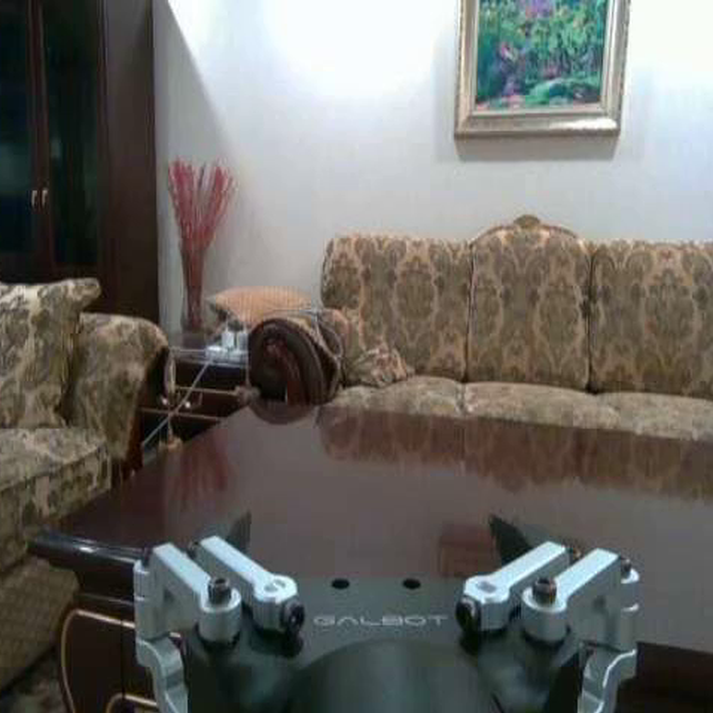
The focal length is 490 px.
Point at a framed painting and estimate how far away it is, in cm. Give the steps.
Pixel: (541, 67)
Endpoints: (459, 68), (624, 68)
Apparent size = 624 - 459 = 165 px
Real size ≈ 79.2 cm
Depth = focal length * real size / apparent size = 490 * 79.2 / 165 = 235.2 cm
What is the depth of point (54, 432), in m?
1.356
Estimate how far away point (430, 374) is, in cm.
235.0
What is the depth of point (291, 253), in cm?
288.9
